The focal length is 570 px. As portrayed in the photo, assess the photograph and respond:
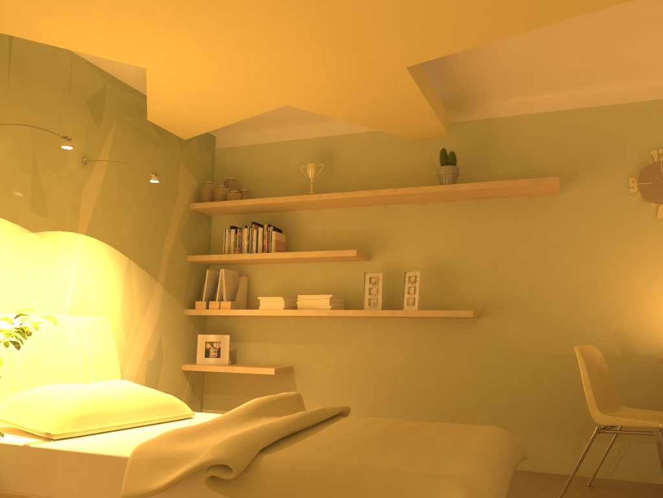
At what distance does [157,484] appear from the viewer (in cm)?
184

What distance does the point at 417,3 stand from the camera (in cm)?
233

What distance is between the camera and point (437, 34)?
257 cm

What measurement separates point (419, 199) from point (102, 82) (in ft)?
7.07

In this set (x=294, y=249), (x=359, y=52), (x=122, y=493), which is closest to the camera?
(x=122, y=493)

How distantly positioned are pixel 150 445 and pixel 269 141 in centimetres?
296

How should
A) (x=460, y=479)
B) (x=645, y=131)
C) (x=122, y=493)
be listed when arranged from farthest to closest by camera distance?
(x=645, y=131) → (x=122, y=493) → (x=460, y=479)

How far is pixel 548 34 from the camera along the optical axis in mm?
3022

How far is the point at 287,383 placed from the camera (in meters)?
4.20

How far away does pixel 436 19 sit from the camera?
2447mm

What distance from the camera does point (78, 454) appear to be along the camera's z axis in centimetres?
210

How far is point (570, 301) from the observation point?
142 inches

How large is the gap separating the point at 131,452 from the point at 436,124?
2616 millimetres

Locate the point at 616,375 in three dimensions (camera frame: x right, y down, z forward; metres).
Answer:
(1.72, 0.76, 3.45)

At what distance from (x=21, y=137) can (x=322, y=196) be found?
1.85 metres

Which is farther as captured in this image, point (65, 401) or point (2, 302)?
point (2, 302)

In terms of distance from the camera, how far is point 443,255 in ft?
12.9

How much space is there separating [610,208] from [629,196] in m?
0.13

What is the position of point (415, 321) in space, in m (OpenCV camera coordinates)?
(0.57, 0.49, 3.93)

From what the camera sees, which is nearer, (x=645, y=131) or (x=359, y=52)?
(x=359, y=52)

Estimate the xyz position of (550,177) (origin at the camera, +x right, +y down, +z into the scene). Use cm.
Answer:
(132, -43, 346)

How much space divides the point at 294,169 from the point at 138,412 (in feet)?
7.63

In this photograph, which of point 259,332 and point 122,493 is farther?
point 259,332
